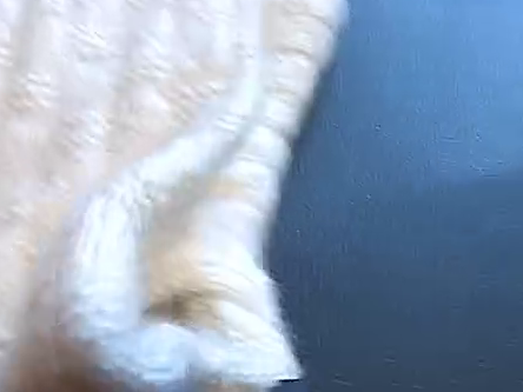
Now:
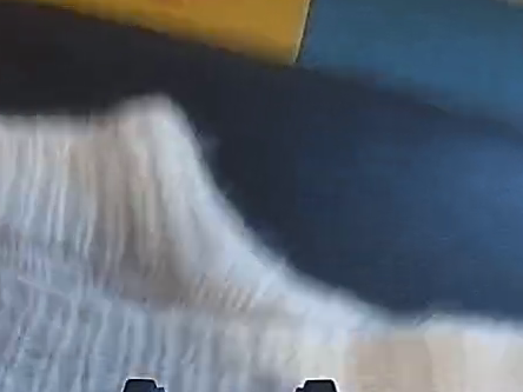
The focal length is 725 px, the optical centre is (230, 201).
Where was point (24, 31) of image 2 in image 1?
out of view
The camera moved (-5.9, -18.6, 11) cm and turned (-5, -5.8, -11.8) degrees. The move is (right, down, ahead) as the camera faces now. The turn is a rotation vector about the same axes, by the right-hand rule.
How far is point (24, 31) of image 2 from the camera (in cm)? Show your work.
In image 1: out of view, so can't triangulate
Depth ≈ 22.4 cm
